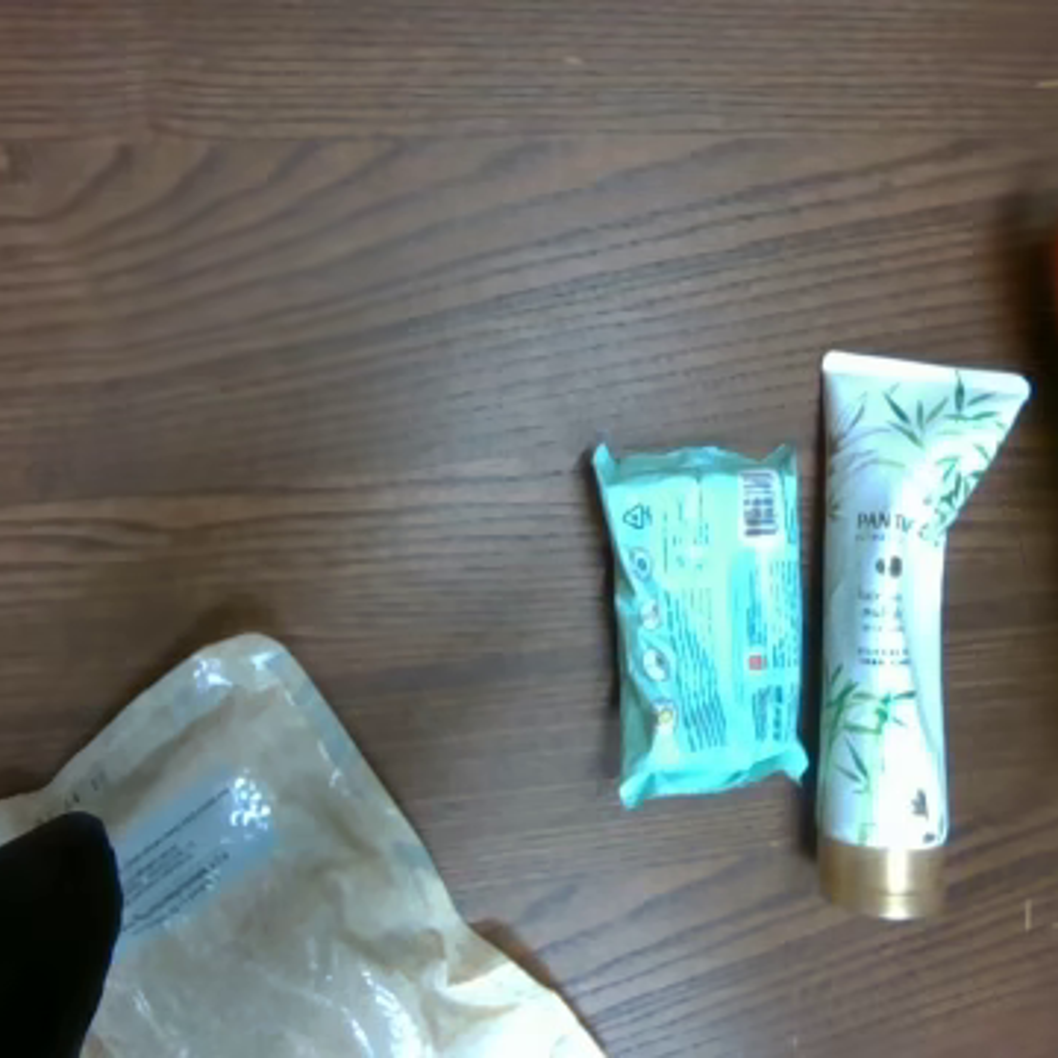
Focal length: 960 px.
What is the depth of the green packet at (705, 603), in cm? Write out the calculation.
Real span ≈ 12.4 cm
Endpoints: (692, 451), (722, 788)
Span in the image = √((722 − 692)² + (788 − 451)²) = 338 px
Depth = focal length × real span ÷ span in the image = 960 × 12.4 ÷ 338 = 35.2 cm
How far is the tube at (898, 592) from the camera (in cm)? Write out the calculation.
Real span ≈ 20.8 cm
Endpoints: (859, 912), (926, 366)
Span in the image = √((926 − 859)² + (912 − 366)²) = 550 px
Depth = focal length × real span ÷ span in the image = 960 × 20.8 ÷ 550 = 36.3 cm
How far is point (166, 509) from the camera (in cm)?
33.3
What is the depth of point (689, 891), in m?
0.377
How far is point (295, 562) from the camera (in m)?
0.343
